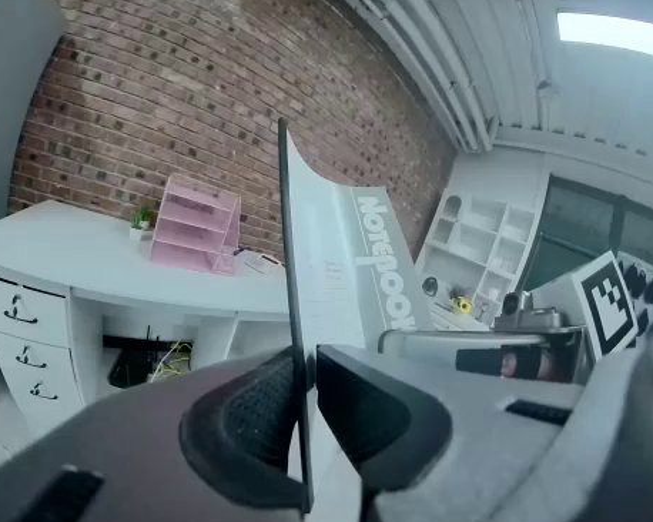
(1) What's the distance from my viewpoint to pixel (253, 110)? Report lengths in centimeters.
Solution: 88.1 centimeters.
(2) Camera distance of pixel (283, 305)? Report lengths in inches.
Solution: 29.3 inches.
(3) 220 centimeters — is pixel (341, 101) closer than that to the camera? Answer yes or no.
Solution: Yes.
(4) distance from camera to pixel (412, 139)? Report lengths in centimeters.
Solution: 172.5 centimeters.
